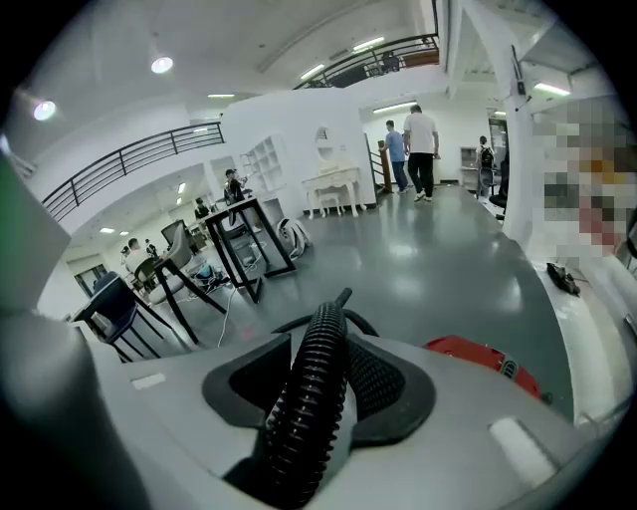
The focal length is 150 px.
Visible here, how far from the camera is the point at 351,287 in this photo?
1050 mm

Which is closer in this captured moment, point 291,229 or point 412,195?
point 291,229

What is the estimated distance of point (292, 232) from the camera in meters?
1.588

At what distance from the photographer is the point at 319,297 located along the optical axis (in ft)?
3.467

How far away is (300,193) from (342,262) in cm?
243.1

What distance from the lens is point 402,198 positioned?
2684 mm

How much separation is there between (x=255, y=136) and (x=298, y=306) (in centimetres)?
401.3

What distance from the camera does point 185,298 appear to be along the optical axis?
62.23 inches

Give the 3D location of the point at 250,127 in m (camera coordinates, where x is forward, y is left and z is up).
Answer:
(2.801, 1.650, 3.221)

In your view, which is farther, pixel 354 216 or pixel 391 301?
pixel 354 216

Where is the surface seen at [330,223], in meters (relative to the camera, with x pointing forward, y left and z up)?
(2.390, -0.210, 0.584)

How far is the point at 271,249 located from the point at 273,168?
7.091ft

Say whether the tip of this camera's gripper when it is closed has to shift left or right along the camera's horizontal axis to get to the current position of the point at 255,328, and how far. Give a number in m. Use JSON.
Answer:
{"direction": "left", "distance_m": 0.425}

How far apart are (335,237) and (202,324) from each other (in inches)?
67.27

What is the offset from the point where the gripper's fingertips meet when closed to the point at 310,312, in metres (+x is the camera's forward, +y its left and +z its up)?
(0.851, 0.045, -0.292)

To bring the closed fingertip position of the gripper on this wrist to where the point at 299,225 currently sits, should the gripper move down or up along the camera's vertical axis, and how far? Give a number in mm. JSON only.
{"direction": "up", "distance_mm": 439}

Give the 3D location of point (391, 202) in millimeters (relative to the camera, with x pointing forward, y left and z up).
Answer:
(2623, -1415, 1096)

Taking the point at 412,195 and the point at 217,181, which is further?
the point at 217,181

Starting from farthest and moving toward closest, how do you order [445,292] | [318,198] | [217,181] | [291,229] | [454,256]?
[217,181]
[318,198]
[291,229]
[454,256]
[445,292]

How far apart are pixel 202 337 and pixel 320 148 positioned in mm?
3179

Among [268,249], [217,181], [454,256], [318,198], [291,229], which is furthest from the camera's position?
[217,181]

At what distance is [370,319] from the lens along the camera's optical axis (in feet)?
2.593

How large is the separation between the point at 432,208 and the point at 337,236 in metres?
1.570

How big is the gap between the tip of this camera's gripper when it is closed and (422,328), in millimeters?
812

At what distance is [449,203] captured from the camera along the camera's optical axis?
1.934 metres

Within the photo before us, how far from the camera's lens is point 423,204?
2154mm

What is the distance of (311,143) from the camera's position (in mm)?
2414
